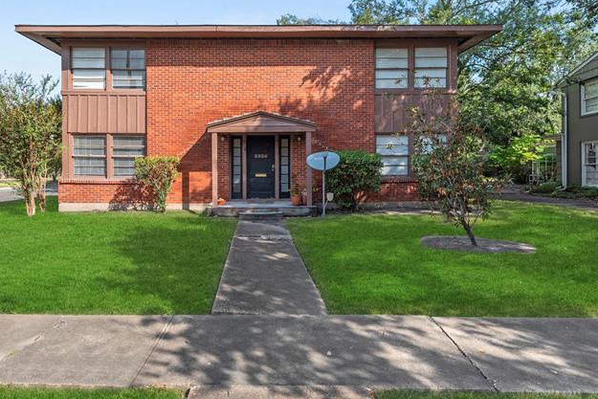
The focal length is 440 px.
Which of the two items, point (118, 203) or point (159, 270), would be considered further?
point (118, 203)

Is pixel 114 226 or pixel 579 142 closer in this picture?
pixel 114 226

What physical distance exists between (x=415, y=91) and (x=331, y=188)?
422 centimetres

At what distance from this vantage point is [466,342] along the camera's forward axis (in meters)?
4.23

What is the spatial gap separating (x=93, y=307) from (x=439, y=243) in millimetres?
6208

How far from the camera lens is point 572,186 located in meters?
21.2

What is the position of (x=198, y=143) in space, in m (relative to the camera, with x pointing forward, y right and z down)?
(13.48, -3.21, -1.80)

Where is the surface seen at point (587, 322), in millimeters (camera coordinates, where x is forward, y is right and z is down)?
(4818, 2871, 1216)

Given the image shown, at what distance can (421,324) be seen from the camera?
461 cm

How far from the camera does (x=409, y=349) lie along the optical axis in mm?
4000

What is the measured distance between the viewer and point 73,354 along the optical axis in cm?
365

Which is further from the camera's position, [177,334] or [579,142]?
[579,142]

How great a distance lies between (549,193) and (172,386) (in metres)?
22.0

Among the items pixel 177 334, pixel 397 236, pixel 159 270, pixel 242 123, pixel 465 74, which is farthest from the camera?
pixel 465 74

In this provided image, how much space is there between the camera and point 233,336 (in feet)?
13.7

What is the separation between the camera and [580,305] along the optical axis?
17.5 ft

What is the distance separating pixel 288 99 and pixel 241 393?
1138 cm

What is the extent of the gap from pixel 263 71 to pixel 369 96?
3437 millimetres

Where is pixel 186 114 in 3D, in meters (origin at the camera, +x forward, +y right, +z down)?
(13.34, -3.58, -2.69)

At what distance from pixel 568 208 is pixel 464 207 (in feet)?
29.5

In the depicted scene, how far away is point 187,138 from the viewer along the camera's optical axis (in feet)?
44.0

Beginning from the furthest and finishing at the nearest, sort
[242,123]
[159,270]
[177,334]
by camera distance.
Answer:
[242,123] > [159,270] > [177,334]

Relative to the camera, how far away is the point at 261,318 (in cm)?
469
